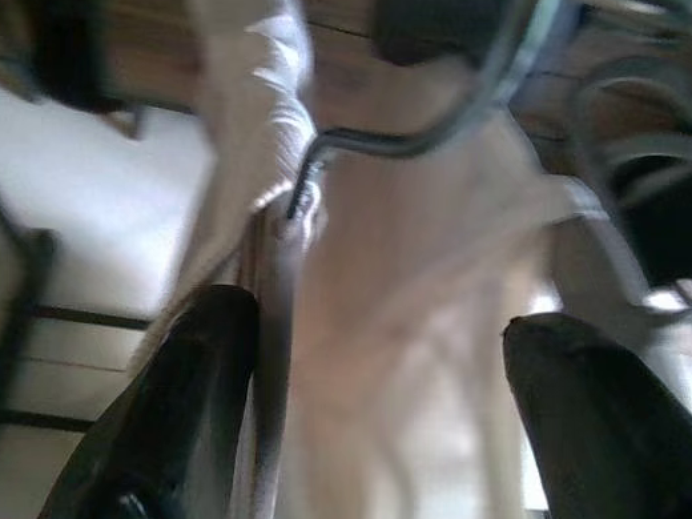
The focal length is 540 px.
### Along the viewing direction, how far away is pixel [253, 501]? A rough figure will do. Answer in a sentence.
The range from the camera to pixel [253, 501] is 4 inches.

### Estimate the distance between the camera and pixel [16, 405]. A rough figure will do. Answer in a sentence.
The camera sees pixel [16, 405] at a depth of 31 inches.

### What's the camera depth reading for pixel [558, 385]? A rough figure will do. Answer in a sentence.
Pixel [558, 385] appears at a camera distance of 3 inches.

### Depth of pixel [242, 353] from the viewer? A rough figure will do. Answer in a sentence.
The camera is separated from pixel [242, 353] by 4 inches.

### How far does pixel [536, 321] lie from the point of view of this shot? A rough figure will do. Answer in a sentence.
The camera is separated from pixel [536, 321] by 4 inches.

### How far is pixel [16, 405] located from pixel [558, 385]? A rough figure will do. Answer in a sentence.
distance from pixel [16, 405] to pixel [558, 385] is roughly 36 inches

